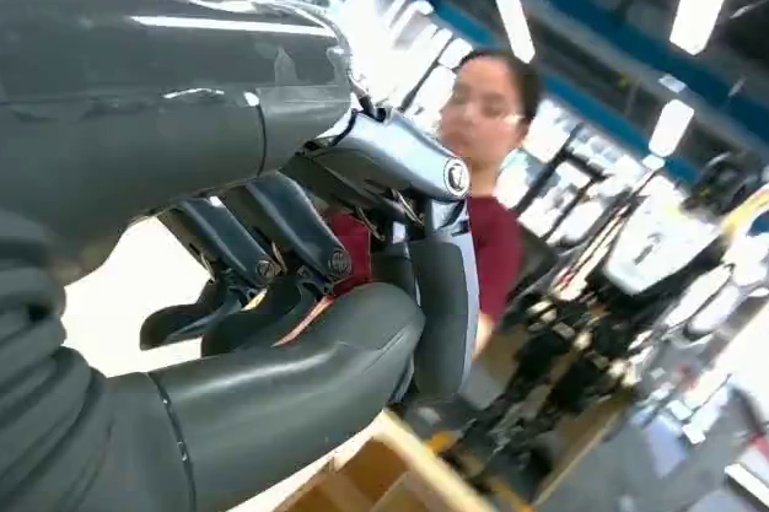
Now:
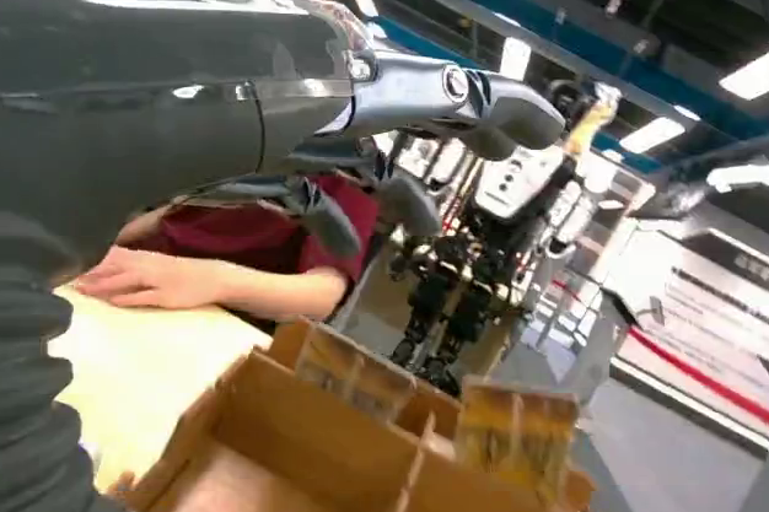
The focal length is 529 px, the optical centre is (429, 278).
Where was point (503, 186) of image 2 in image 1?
[638, 258]
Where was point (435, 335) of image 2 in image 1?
[536, 398]
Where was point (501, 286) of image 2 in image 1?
[618, 363]
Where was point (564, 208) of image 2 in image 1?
[705, 292]
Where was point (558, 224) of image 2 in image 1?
[695, 308]
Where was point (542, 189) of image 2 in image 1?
[682, 268]
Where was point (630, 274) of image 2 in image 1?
[767, 375]
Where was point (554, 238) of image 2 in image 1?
[688, 323]
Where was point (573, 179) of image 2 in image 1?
[722, 264]
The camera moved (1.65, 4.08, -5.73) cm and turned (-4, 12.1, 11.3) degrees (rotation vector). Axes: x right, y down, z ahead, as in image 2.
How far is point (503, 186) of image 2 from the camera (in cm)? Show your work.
In image 1: (638, 258)
Lens distortion: small
Corrected for the turn = (638, 258) rotated by (4, -12.1, -11.3) degrees = (508, 195)
Parallax in y = 195 - 186 = 9 px, too small to triangulate
Estimated depth ≈ 190.5 cm
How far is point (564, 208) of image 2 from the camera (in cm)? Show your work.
In image 1: (705, 292)
Lens distortion: small
Corrected for the turn = (705, 292) rotated by (4, -12.1, -11.3) degrees = (571, 216)
Parallax in y = 216 - 208 = 8 px, too small to triangulate
Estimated depth ≈ 193.6 cm
